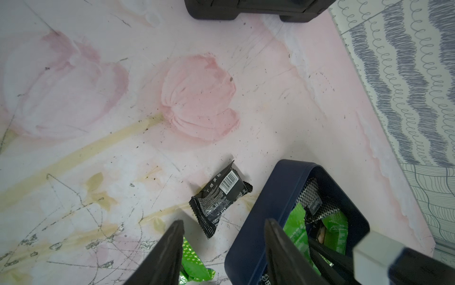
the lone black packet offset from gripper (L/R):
Left: 0.5cm.
